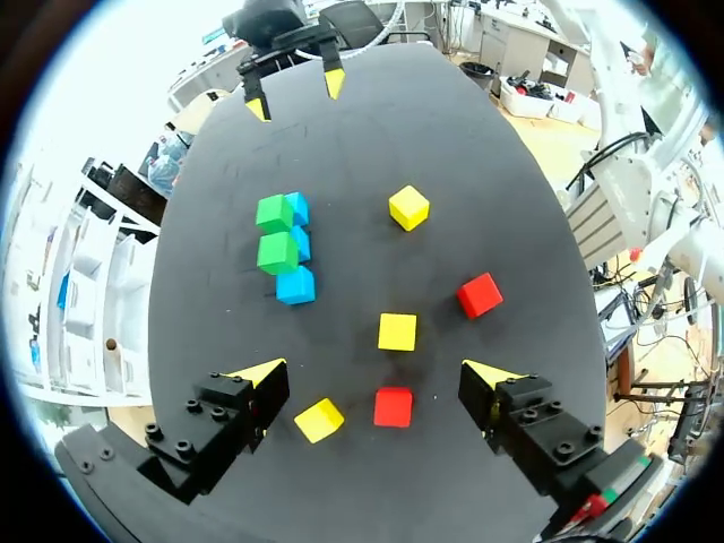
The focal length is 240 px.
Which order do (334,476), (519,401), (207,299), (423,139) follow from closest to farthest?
(519,401) → (334,476) → (207,299) → (423,139)

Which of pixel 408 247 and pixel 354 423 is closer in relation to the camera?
pixel 354 423

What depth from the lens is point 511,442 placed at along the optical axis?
2.07 inches

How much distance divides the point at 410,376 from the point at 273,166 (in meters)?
0.344

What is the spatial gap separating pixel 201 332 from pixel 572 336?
1.511 feet

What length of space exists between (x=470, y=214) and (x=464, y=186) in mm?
42

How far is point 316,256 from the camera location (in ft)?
0.859

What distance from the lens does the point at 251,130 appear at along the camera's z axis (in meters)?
0.370

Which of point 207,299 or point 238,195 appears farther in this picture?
point 238,195

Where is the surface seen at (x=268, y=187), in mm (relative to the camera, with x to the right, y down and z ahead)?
(-152, -130, 307)

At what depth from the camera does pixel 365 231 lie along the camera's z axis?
26.2 cm

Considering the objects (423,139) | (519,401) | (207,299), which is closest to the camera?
(519,401)

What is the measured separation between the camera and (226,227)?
0.298 metres

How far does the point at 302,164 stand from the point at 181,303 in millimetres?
280

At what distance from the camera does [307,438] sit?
0.665ft

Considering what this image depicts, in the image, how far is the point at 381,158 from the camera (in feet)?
0.958

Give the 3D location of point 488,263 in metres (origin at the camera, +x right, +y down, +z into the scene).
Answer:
(0.122, -0.014, 0.232)

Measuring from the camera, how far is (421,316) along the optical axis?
0.744 feet

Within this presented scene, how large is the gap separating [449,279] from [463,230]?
0.198 ft

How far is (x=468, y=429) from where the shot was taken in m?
0.185

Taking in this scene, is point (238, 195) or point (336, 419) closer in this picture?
point (336, 419)

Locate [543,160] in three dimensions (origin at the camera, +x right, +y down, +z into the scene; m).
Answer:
(1.102, -0.752, 1.108)
